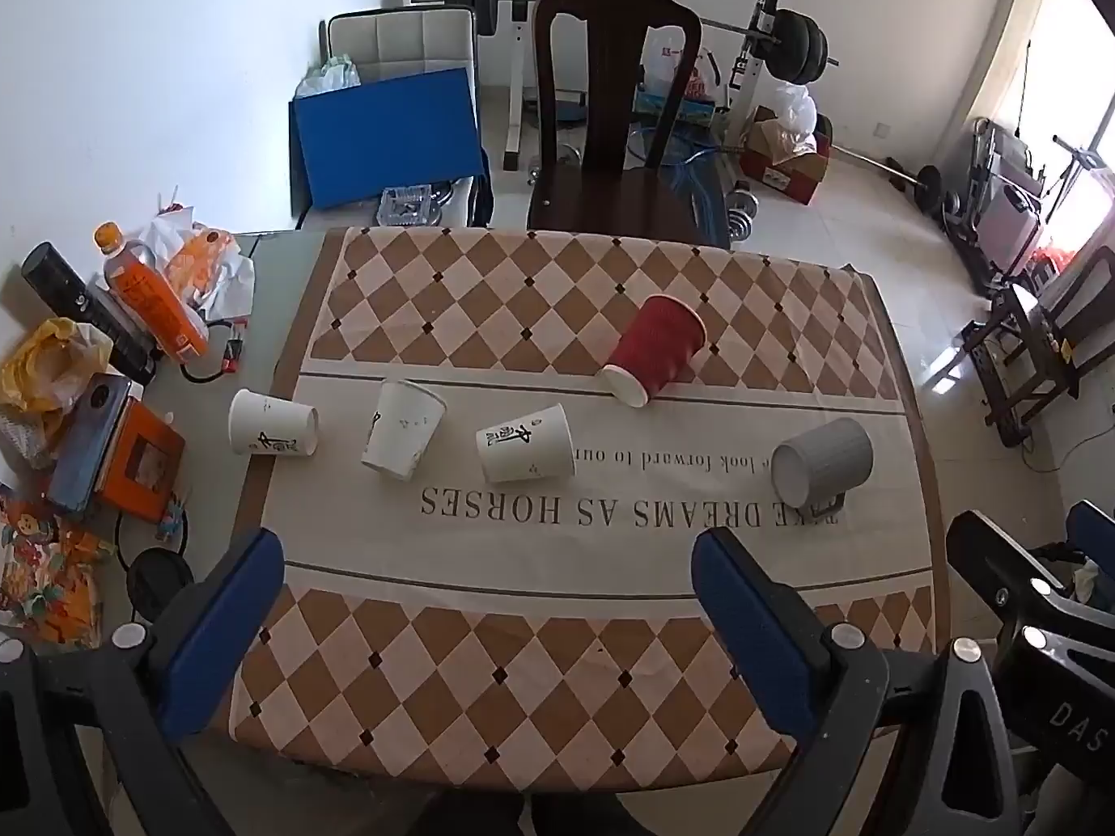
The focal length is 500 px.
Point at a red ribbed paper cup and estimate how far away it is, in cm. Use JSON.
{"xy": [655, 349], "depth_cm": 51.4}
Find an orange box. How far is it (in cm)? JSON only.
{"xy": [137, 458], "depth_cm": 45.0}
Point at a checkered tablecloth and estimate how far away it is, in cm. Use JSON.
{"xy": [561, 645], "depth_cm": 43.0}
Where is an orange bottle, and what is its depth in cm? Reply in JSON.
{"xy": [154, 297], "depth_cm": 48.9}
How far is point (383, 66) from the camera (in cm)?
113.9
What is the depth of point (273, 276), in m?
0.67
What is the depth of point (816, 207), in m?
1.84
